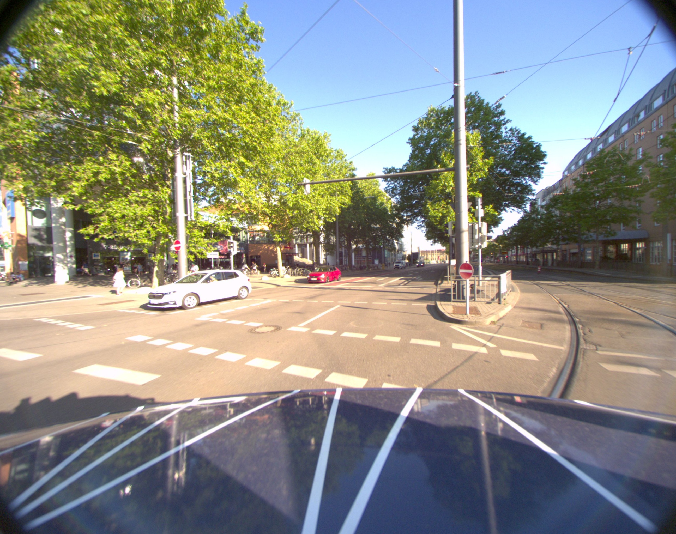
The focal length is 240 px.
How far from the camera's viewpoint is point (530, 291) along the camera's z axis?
13.5 metres

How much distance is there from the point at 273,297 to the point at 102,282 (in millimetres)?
22855

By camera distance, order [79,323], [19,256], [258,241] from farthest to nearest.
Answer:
[258,241] > [19,256] > [79,323]

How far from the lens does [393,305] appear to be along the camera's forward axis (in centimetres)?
947

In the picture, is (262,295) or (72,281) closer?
(262,295)

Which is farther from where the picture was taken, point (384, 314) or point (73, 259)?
point (73, 259)

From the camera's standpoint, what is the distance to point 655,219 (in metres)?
14.5

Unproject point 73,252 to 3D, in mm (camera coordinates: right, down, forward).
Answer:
(-30719, -2043, 27404)

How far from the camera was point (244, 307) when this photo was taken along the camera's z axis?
9.78 meters

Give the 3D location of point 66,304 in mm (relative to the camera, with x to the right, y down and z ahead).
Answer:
(-13247, 1672, 11508)

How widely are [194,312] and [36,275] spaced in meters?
35.7

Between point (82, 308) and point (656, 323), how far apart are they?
20231 mm

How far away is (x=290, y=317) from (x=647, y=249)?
185 feet

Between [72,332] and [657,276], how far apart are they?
111 feet

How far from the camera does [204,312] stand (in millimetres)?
8876

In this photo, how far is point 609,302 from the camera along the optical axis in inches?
377

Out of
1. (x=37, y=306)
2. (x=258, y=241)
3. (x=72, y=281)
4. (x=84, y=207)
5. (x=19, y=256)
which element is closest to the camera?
(x=37, y=306)

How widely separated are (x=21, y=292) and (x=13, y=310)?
10.7 m

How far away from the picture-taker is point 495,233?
65.8 metres

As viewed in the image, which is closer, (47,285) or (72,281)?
(47,285)

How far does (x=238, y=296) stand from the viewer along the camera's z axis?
11.1m

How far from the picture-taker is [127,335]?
603cm

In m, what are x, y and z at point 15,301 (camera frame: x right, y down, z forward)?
(-17.43, 1.70, 12.78)
